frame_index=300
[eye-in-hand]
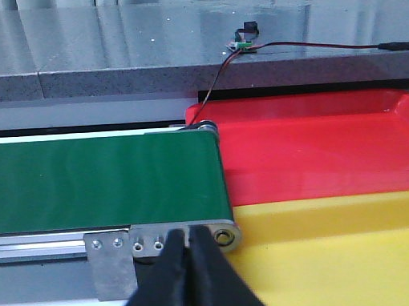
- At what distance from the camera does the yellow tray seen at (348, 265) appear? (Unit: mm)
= 337
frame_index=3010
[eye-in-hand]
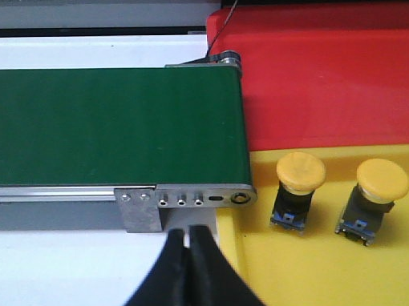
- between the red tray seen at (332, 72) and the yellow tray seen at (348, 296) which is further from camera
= red tray
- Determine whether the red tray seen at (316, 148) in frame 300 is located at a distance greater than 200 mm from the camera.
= yep
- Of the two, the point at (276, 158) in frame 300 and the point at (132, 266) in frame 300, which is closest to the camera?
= point at (132, 266) in frame 300
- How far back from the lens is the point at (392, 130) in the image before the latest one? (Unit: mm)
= 553
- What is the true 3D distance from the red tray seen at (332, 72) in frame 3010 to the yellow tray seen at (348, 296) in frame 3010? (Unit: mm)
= 286
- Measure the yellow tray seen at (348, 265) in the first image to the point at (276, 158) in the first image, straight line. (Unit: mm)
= 186
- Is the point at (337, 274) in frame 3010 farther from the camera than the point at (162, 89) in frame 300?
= nope
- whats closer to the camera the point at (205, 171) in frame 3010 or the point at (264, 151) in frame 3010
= point at (205, 171) in frame 3010
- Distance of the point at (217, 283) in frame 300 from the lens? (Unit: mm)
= 82
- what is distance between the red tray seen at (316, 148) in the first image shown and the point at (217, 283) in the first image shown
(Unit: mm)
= 458
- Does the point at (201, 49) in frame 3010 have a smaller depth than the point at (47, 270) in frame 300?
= nope
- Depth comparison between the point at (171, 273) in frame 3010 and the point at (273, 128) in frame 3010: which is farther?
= point at (273, 128) in frame 3010
